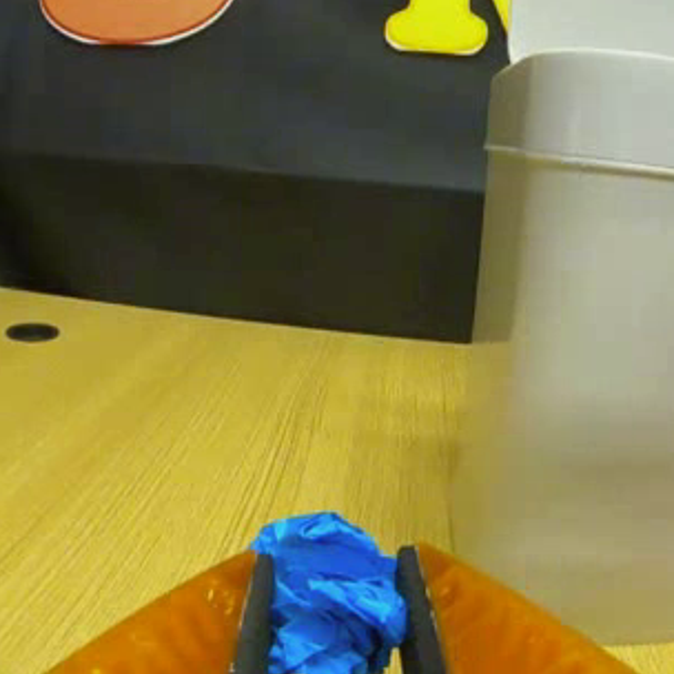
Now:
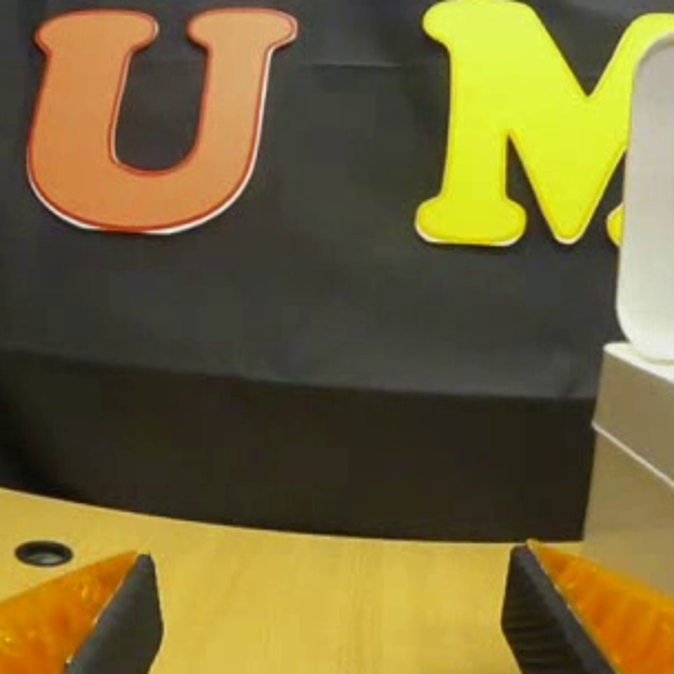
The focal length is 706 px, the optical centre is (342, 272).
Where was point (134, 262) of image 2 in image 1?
[130, 71]
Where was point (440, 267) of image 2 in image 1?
[406, 73]
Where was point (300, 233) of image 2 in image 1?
[279, 47]
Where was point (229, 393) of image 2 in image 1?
[210, 189]
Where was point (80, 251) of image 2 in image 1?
[83, 64]
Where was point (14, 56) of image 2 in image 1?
out of view
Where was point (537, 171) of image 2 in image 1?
out of view
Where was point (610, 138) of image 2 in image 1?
out of view
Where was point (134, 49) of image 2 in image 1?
out of view
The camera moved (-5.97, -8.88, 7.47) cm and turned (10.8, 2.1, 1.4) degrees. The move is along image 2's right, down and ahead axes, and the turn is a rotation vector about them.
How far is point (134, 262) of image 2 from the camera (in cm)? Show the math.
Match in image 1: (130, 71)
Lens distortion: too large to triangulate
Estimated depth ≈ 68.0 cm
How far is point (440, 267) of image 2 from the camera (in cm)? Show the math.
Match in image 1: (406, 73)
Lens distortion: too large to triangulate
Estimated depth ≈ 67.7 cm
